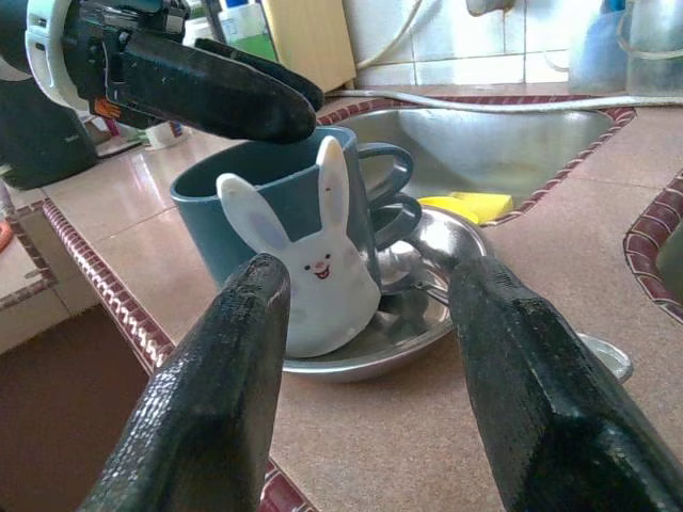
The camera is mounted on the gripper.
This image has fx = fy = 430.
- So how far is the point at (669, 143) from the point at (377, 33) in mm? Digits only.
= 520
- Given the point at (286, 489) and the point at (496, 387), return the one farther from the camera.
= point at (286, 489)
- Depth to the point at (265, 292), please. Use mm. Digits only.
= 83
